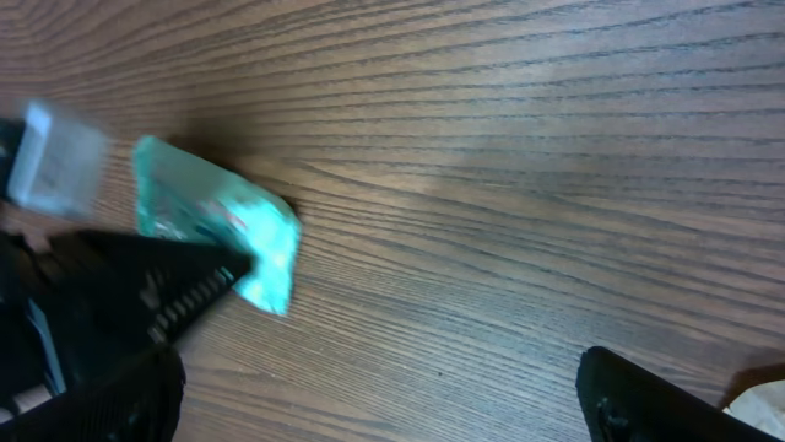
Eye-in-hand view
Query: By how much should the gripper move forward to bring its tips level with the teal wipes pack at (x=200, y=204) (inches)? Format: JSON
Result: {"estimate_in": 5.8}
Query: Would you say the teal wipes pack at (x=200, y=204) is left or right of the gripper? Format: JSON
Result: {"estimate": "left"}
